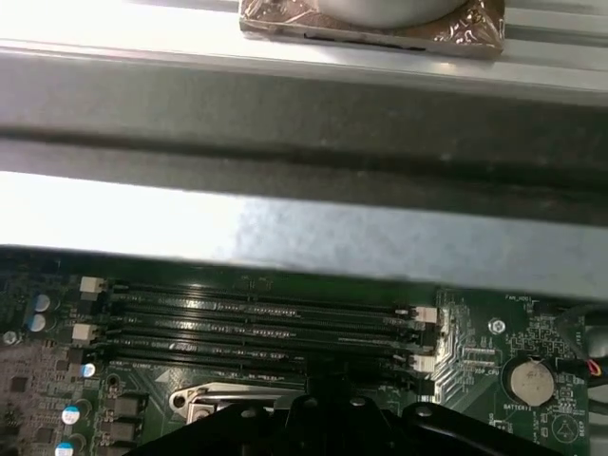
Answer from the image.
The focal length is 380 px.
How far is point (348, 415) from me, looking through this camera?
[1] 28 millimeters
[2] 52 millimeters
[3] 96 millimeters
3
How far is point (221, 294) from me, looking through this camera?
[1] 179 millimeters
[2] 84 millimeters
1
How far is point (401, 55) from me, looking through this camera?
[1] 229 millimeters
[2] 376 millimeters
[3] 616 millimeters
1
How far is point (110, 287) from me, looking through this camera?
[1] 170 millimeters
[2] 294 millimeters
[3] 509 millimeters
1
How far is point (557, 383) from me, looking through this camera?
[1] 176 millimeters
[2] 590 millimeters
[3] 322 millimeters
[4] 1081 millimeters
1
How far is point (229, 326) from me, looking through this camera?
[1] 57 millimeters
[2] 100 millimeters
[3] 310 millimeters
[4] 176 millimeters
4
